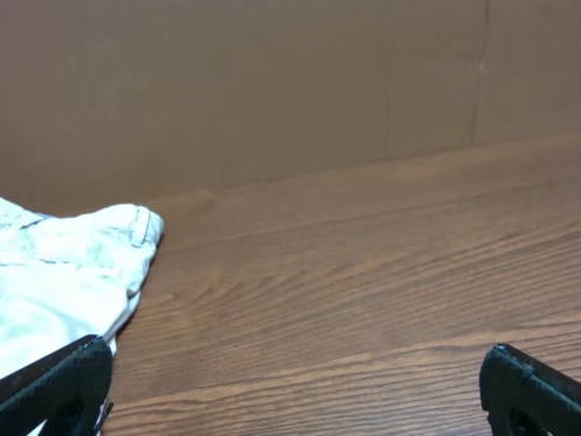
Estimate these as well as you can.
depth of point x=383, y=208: 50.2 cm
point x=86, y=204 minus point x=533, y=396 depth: 53.9 cm
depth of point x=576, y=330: 29.9 cm
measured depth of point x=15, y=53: 49.7 cm
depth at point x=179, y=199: 60.5 cm
